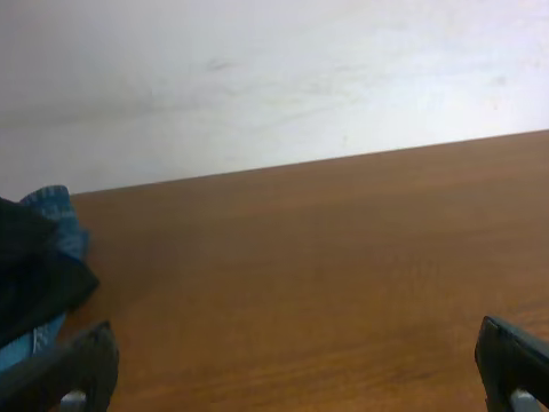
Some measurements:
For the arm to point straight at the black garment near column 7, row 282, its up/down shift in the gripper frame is 0.10 meters down.
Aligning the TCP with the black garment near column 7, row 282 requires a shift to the left.
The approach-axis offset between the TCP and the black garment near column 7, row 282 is 0.15 meters.
